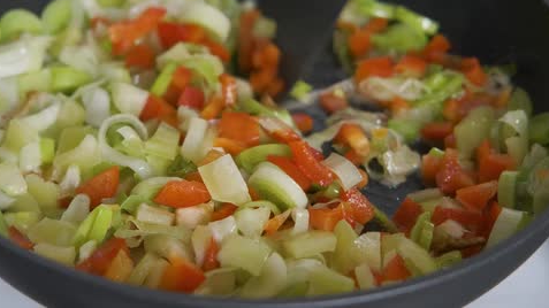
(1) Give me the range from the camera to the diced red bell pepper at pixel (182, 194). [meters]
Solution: Around 0.471m.
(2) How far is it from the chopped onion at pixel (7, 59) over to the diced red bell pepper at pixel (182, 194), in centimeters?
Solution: roughly 10.2cm
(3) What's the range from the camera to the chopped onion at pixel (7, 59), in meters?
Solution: I'd estimate 0.527m.
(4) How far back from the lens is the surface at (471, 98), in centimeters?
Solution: 54.4cm.
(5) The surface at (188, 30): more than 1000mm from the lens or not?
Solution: No
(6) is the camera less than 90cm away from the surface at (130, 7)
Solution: Yes
